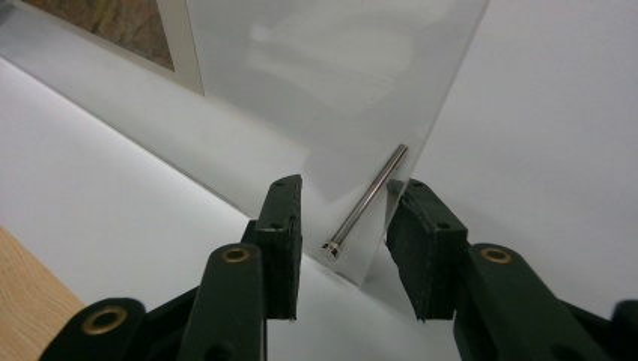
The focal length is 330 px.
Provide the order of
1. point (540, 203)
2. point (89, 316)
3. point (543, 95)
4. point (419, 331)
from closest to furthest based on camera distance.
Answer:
1. point (89, 316)
2. point (419, 331)
3. point (540, 203)
4. point (543, 95)

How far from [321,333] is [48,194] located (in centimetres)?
14.3

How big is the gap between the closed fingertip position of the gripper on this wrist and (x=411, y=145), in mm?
69

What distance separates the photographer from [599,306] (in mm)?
118

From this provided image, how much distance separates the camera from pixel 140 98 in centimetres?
19.5

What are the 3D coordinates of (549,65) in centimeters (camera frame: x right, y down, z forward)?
(13.1, -6.5, 18.3)

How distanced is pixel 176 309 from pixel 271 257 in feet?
0.070

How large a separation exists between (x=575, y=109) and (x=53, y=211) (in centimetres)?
26.0

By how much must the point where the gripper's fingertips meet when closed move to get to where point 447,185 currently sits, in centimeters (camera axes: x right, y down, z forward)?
(4.9, -0.4, 3.4)

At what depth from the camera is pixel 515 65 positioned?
184 millimetres

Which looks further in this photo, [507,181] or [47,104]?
[47,104]

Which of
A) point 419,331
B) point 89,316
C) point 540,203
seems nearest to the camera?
point 89,316

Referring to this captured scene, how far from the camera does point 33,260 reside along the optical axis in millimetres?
139

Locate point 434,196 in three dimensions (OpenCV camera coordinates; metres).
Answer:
(0.031, 0.004, 0.087)

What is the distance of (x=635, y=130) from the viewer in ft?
0.515

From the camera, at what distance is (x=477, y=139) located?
159 mm

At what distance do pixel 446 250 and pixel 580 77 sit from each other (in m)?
0.171

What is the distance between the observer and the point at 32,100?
0.190m

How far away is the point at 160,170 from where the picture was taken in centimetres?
15.9

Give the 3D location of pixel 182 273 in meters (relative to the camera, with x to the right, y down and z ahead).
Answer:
(-0.055, 0.038, 0.133)

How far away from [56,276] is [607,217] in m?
0.230

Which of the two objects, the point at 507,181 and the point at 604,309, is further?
the point at 507,181

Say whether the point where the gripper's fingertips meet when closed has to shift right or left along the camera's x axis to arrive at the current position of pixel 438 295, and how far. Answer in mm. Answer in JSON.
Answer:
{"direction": "right", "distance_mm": 19}

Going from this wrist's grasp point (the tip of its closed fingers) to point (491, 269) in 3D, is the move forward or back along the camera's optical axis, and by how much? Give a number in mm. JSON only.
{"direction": "back", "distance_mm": 49}

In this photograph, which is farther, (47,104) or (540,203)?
(47,104)

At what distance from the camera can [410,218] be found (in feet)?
0.278

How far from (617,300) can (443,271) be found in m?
0.095
